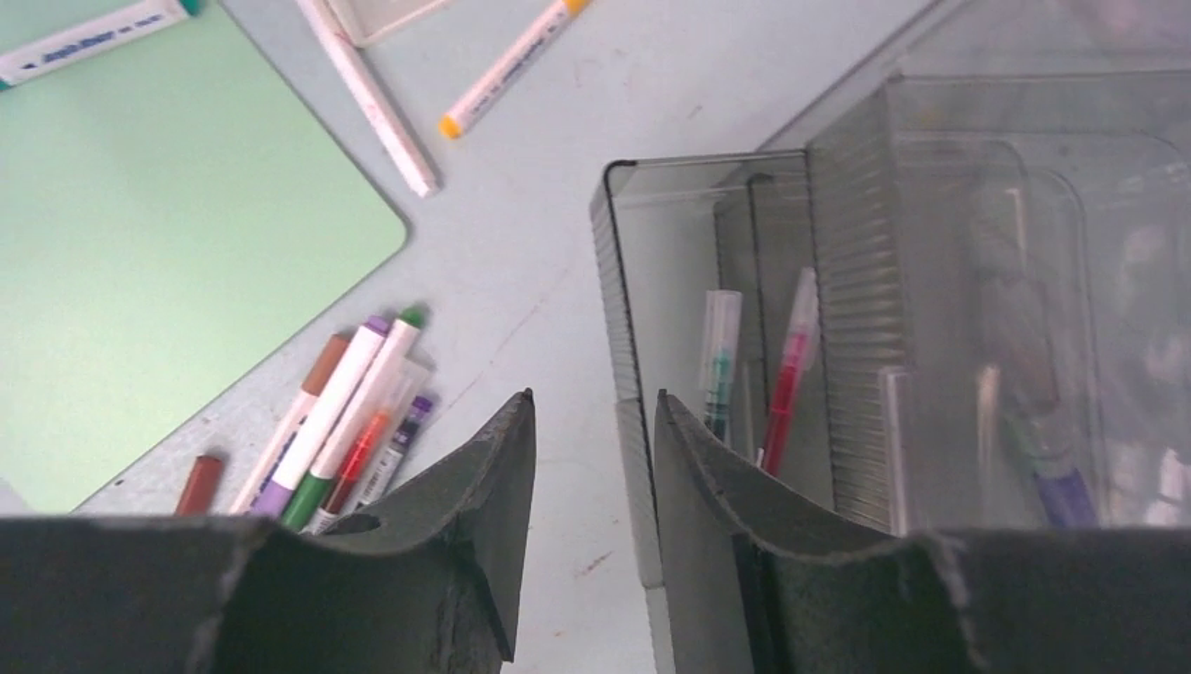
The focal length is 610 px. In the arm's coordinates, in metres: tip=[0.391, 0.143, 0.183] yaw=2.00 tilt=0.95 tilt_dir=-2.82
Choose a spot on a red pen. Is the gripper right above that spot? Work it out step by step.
Red pen: pixel (775, 445)
Spot straight below the gripper: (549, 385)
Offset right in the image ≈ 0.094 m
Offset up in the image ≈ -0.025 m
Image right, in the arm's axes = (cos(yaw), sin(yaw)) = (cos(2.00), sin(2.00)) = (-0.416, 0.909)
Image up, in the arm's axes = (-sin(yaw), cos(yaw)) = (-0.909, -0.416)
Move = offset right × image right + offset up × image up = 0.094 × (-0.416, 0.909) + (-0.025) × (-0.909, -0.416) = (-0.016, 0.096) m
New position = tip + move = (0.391, 0.143) + (-0.016, 0.096) = (0.375, 0.239) m
Length of the move = √((-0.016)² + 0.096²) = 0.097 m
Lined up (within 0.02 m)? 0.097 ≥ 0.02, so no
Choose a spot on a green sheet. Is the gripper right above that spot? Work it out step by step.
Green sheet: pixel (195, 221)
Spot straight below the gripper: (549, 385)
Offset right in the image ≈ -0.174 m
Offset up in the image ≈ 0.081 m
Image right, in the arm's axes = (cos(yaw), sin(yaw)) = (cos(2.00), sin(2.00)) = (-0.416, 0.909)
Image up, in the arm's axes = (-sin(yaw), cos(yaw)) = (-0.909, -0.416)
Move = offset right × image right + offset up × image up = -0.174 × (-0.416, 0.909) + 0.081 × (-0.909, -0.416) = (-0.001, -0.192) m
New position = tip + move = (0.391, 0.143) + (-0.001, -0.192) = (0.390, -0.049) m
Length of the move = √((-0.001)² + (-0.192)²) = 0.192 m
Lined up (within 0.02 m)? 0.192 ≥ 0.02, so no
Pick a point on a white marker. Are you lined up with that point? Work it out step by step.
White marker: pixel (461, 118)
Spot straight below the gripper: (549, 385)
Offset right in the image ≈ -0.046 m
Offset up in the image ≈ 0.134 m
Image right, in the arm's axes = (cos(yaw), sin(yaw)) = (cos(2.00), sin(2.00)) = (-0.416, 0.909)
Image up, in the arm's axes = (-sin(yaw), cos(yaw)) = (-0.909, -0.416)
Move = offset right × image right + offset up × image up = -0.046 × (-0.416, 0.909) + 0.134 × (-0.909, -0.416) = (-0.103, -0.098) m
New position = tip + move = (0.391, 0.143) + (-0.103, -0.098) = (0.288, 0.045) m
Length of the move = √((-0.103)² + (-0.098)²) = 0.142 m
Lined up (within 0.02 m)? 0.142 ≥ 0.02, so no
